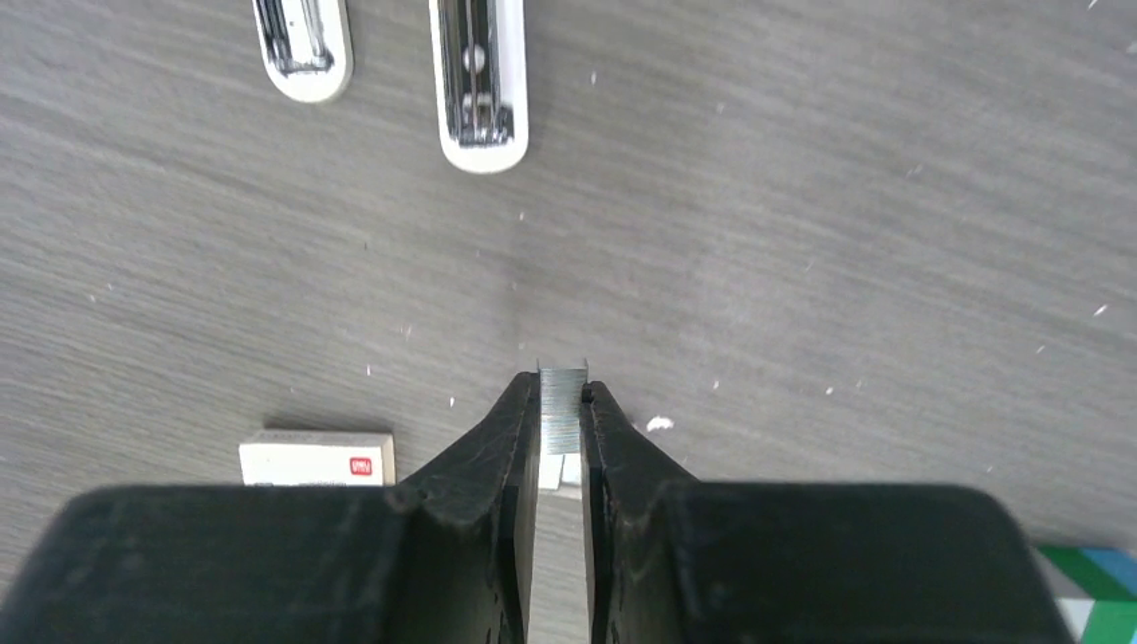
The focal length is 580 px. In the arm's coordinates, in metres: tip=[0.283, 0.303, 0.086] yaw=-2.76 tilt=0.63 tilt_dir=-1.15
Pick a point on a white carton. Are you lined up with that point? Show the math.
White carton: pixel (290, 456)
Where the gripper would land if it went straight down: (569, 318)
Error right in the image ≈ -0.107 m
Error up in the image ≈ -0.051 m
Image right, in the arm's axes = (cos(yaw), sin(yaw)) = (cos(-2.76), sin(-2.76)) = (-0.928, -0.372)
Image up, in the arm's axes = (-sin(yaw), cos(yaw)) = (0.372, -0.928)
Move = error right × image right + error up × image up = -0.107 × (-0.928, -0.372) + (-0.051) × (0.372, -0.928) = (0.080, 0.087) m
New position = tip + move = (0.283, 0.303) + (0.080, 0.087) = (0.363, 0.390) m
Length of the move = √(0.080² + 0.087²) = 0.118 m
Lined up (within 0.02 m)? 0.118 ≥ 0.02, so no
